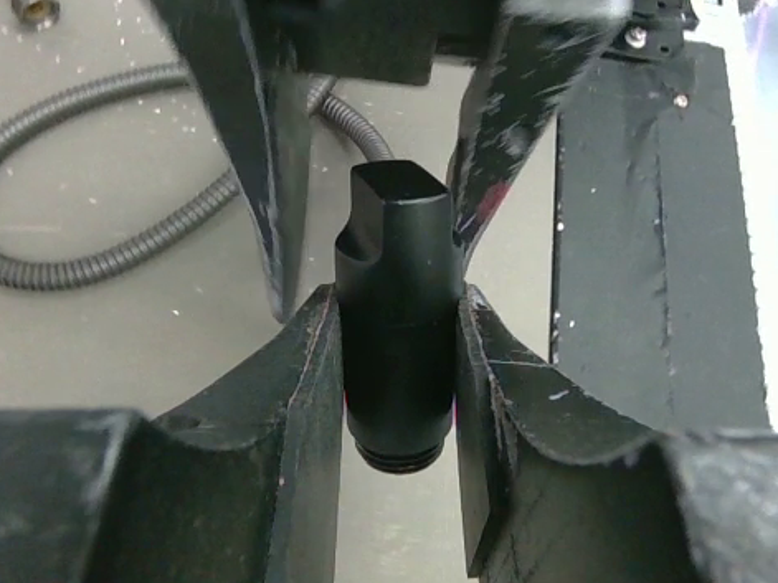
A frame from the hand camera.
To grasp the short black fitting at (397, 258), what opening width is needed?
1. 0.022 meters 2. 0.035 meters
1
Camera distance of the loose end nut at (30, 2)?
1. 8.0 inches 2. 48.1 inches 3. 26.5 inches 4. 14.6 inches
4
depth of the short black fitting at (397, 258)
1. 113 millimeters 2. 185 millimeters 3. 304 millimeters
1
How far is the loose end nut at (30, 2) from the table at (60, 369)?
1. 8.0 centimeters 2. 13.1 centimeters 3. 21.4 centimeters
3
